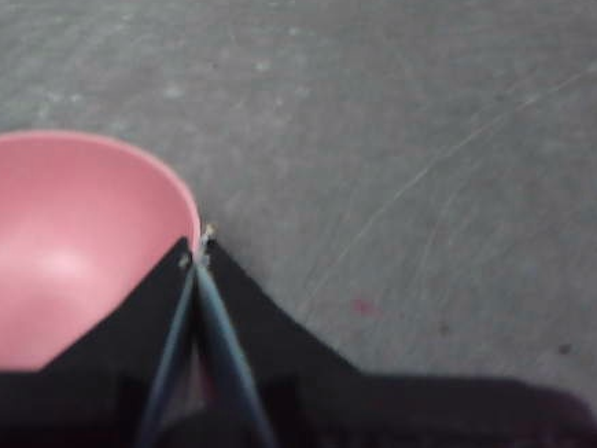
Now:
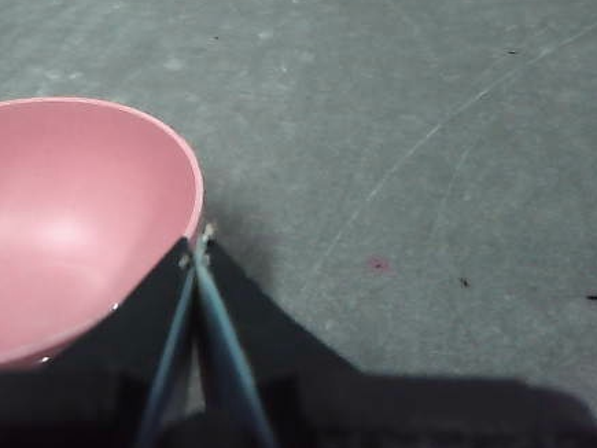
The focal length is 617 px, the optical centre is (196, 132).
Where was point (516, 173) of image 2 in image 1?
[497, 222]
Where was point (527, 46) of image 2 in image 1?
[514, 92]
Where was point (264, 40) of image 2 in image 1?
[261, 71]
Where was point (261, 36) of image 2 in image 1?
[258, 67]
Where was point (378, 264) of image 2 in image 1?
[362, 306]
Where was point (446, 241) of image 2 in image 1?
[428, 286]
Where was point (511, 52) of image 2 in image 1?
[498, 98]
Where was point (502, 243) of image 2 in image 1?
[481, 292]
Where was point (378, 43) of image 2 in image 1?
[371, 81]
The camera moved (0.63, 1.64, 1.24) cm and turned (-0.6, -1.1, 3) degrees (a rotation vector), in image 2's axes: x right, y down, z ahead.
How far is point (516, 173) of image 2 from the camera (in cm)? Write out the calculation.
Match in image 1: (497, 222)
Lens distortion: small
With the camera's turn undone = (497, 222) rotated by (0.6, 1.1, -3) degrees = (516, 200)
Shift in y = 200 - 173 = 27 px
Pixels from centre = 200 - 132 = 68 px
Depth = (focal length * move down - pixels from centre * move ahead) / shift = (617 * 1.64 - 68 * 1.24) / 27 = (1011.88 - 84.32) / 27 = 927.56 / 27 = 34.4 cm
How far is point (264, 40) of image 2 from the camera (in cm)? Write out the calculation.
Match in image 1: (261, 71)
Lens distortion: small
With the camera's turn undone = (261, 71) rotated by (0.6, 1.1, -3) degrees = (270, 61)
Shift in y = 61 - 40 = 21 px
Pixels from centre = 61 - 132 = -71 px
Depth = (focal length * move down - pixels from centre * move ahead) / shift = (617 * 1.64 - (-71) * 1.24) / 21 = (1011.88 - (-88.04)) / 21 = 1099.92 / 21 = 52.4 cm
